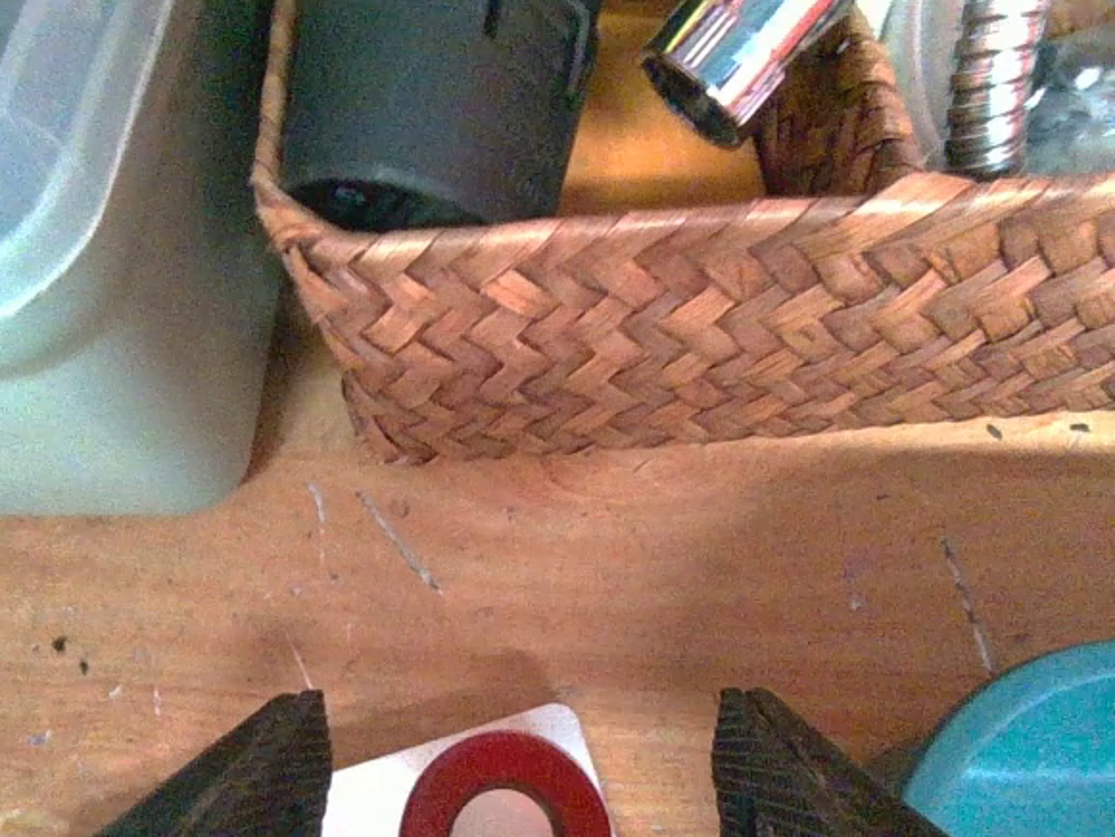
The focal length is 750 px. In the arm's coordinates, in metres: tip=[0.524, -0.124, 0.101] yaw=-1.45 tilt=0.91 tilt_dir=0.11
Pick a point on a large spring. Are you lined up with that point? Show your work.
Large spring: pixel (993, 85)
Spot straight below the gripper: (519, 735)
Offset right in the picture ≈ 0.082 m
Offset up in the picture ≈ 0.103 m
Picture right, in the arm's axes = (cos(yaw), sin(yaw)) = (cos(-1.45), sin(-1.45)) = (0.121, -0.993)
Picture up, in the arm's axes = (-sin(yaw), cos(yaw)) = (0.993, 0.121)
Move = offset right × picture right + offset up × picture up = 0.082 × (0.121, -0.993) + 0.103 × (0.993, 0.121) = (0.112, -0.069) m
New position = tip + move = (0.524, -0.124) + (0.112, -0.069) = (0.636, -0.193) m
Length of the move = √(0.112² + (-0.069)²) = 0.132 m
Lined up (within 0.02 m)? 0.132 ≥ 0.02, so no
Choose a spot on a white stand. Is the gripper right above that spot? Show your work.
White stand: pixel (367, 828)
Spot straight below the gripper: (519, 735)
Offset right in the picture ≈ -0.031 m
Offset up in the picture ≈ -0.011 m
Picture right, in the arm's axes = (cos(yaw), sin(yaw)) = (cos(-1.45), sin(-1.45)) = (0.121, -0.993)
Picture up, in the arm's axes = (-sin(yaw), cos(yaw)) = (0.993, 0.121)
Move = offset right × picture right + offset up × picture up = -0.031 × (0.121, -0.993) + (-0.011) × (0.993, 0.121) = (-0.015, 0.029) m
New position = tip + move = (0.524, -0.124) + (-0.015, 0.029) = (0.509, -0.095) m
Length of the move = √((-0.015)² + 0.029²) = 0.033 m
Lined up (within 0.02 m)? 0.033 ≥ 0.02, so no
